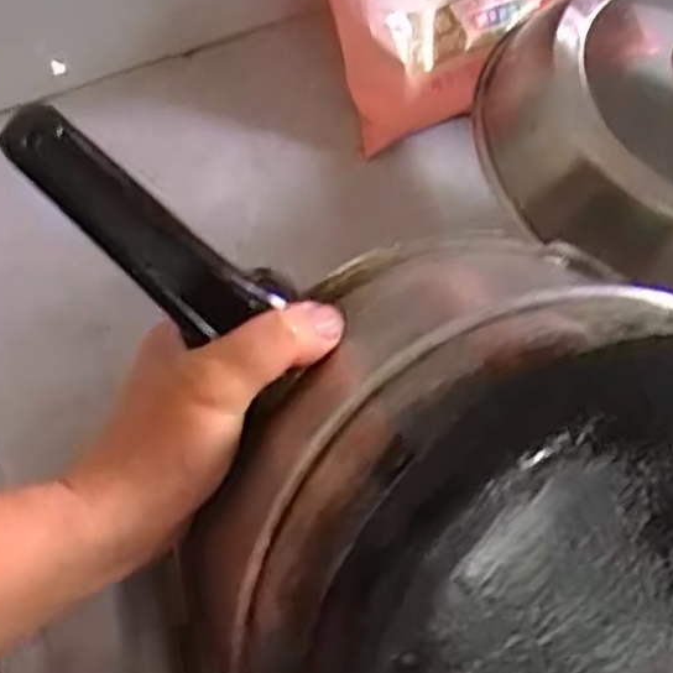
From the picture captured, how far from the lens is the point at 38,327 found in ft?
1.96

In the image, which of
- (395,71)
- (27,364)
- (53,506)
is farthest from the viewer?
(395,71)

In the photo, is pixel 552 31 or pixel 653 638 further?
pixel 552 31

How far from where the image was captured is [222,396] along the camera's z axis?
330 millimetres

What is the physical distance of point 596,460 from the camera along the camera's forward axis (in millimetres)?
258

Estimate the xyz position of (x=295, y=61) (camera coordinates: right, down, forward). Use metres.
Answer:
(-0.035, -0.234, 0.729)

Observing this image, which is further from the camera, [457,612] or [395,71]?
[395,71]

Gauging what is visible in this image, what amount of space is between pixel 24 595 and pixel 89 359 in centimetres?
29.0

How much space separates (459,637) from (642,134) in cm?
48.2

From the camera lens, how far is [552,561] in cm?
25.9

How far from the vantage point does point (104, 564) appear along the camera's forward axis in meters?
0.33

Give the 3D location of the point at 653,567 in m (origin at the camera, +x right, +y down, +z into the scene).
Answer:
(0.092, 0.066, 0.269)

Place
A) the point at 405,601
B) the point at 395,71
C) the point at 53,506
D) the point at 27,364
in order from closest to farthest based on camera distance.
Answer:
1. the point at 405,601
2. the point at 53,506
3. the point at 27,364
4. the point at 395,71

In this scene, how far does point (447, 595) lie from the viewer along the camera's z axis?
0.26m

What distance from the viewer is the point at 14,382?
23.29 inches

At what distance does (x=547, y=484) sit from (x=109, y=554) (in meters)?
0.17

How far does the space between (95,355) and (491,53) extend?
0.38 m

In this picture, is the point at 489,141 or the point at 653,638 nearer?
the point at 653,638

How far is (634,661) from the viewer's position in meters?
0.27

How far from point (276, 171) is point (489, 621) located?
47.7cm

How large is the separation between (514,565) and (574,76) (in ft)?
1.42

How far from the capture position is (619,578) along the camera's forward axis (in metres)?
0.27

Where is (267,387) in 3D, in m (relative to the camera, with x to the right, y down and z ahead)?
(-0.027, 0.019, 0.343)
